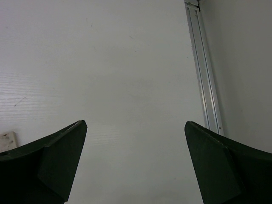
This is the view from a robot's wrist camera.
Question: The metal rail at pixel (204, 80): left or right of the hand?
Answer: right

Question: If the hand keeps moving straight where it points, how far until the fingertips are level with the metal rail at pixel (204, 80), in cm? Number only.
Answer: 26.1

